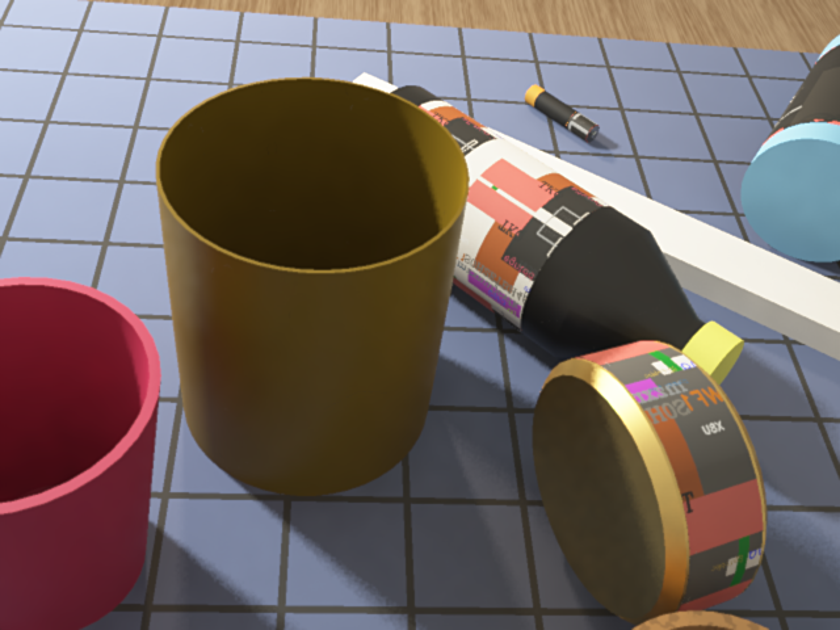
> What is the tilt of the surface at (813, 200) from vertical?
about 0°
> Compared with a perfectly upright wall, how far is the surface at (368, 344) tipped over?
about 0°
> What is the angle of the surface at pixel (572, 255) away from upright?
about 56°
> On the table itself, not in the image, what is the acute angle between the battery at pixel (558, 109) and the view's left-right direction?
about 47°
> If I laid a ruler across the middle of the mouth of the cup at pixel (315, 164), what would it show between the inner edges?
about 92 mm
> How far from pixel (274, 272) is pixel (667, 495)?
about 123 mm
